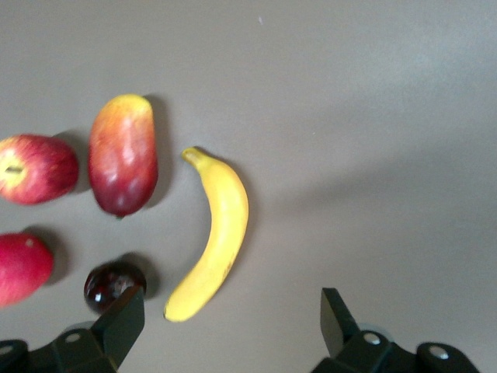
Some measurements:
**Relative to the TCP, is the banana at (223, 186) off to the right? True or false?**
False

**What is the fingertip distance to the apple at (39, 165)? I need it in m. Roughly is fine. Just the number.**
0.24

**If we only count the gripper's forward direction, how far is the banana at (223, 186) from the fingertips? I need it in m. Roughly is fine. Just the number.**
0.14

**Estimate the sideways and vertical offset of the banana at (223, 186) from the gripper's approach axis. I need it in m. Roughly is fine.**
left 0.02; up 0.05

